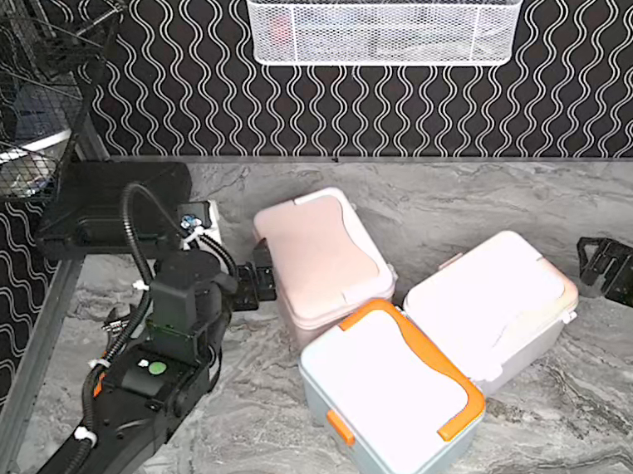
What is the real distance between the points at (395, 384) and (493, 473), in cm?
21.4
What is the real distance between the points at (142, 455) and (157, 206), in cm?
23.8
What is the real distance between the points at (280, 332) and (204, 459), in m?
0.220
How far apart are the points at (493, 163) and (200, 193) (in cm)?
57.6
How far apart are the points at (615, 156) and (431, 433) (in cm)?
79.2
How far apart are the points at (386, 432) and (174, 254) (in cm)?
32.8
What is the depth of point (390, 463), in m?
0.715
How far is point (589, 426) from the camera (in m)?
0.898
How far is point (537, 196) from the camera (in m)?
1.179
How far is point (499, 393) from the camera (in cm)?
92.2
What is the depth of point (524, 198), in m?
1.183
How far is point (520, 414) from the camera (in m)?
0.911
